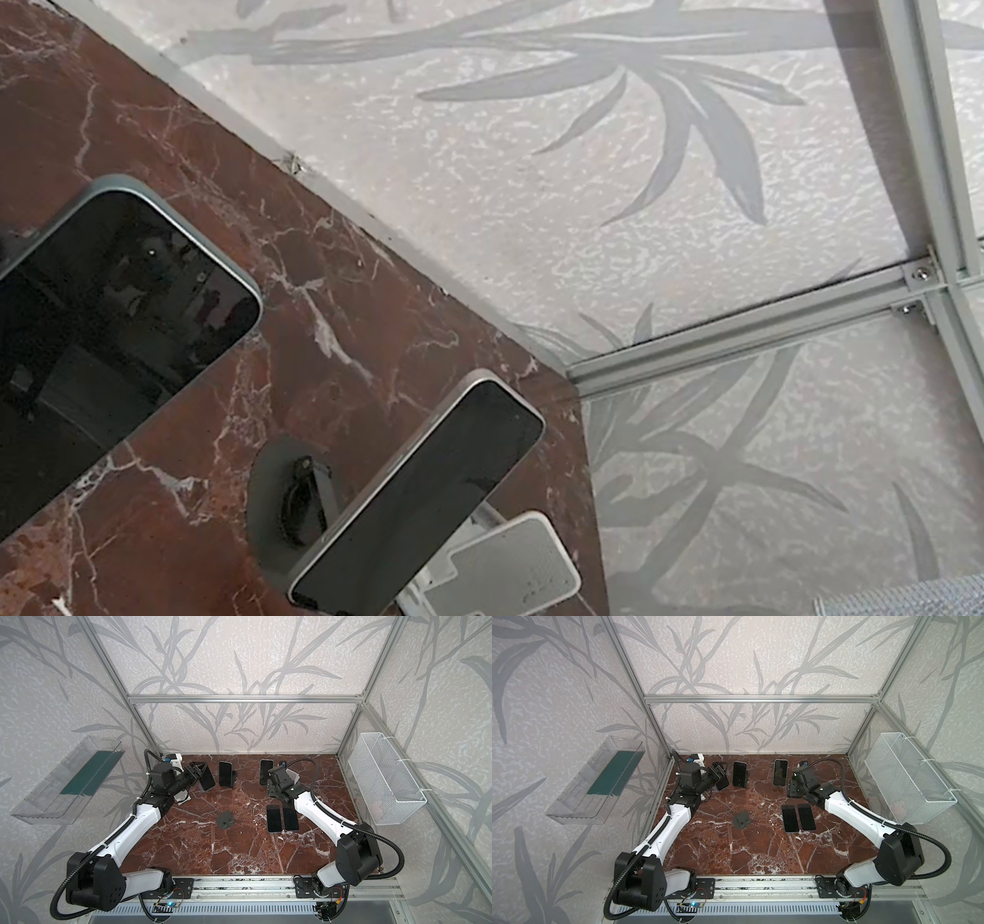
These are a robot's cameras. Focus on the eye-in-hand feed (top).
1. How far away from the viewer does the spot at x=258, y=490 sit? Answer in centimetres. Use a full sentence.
From where the picture was taken, the spot at x=258, y=490 is about 45.9 centimetres away.
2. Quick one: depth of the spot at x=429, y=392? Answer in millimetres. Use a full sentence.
From where the picture was taken, the spot at x=429, y=392 is about 656 millimetres away.
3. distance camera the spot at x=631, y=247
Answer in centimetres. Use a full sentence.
The distance from the camera to the spot at x=631, y=247 is 78.5 centimetres.
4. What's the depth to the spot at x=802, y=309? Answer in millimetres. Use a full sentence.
In this image, the depth of the spot at x=802, y=309 is roughly 884 millimetres.
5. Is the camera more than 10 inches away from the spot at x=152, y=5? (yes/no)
yes
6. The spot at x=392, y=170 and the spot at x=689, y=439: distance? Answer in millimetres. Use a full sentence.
The segment joining the spot at x=392, y=170 and the spot at x=689, y=439 has a length of 462 millimetres.
